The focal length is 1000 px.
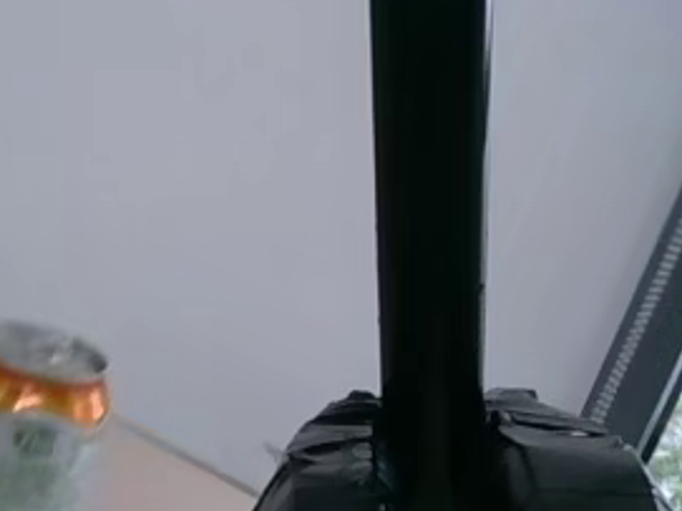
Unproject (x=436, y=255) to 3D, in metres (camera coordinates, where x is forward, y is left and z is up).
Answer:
(0.078, -0.007, 0.000)

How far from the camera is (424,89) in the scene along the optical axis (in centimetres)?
7.5

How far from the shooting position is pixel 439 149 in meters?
0.076

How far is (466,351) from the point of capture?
8.0cm

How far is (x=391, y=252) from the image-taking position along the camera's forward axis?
0.259 feet

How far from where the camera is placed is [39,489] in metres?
0.347

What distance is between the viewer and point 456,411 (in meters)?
0.083

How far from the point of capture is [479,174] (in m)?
0.078

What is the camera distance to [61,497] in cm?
35.3

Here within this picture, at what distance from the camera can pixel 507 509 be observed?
0.255 ft

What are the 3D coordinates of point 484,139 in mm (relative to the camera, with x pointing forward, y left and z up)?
(77, -11, 9)

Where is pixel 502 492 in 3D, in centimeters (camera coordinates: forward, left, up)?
(8.0, -1.3, -1.9)
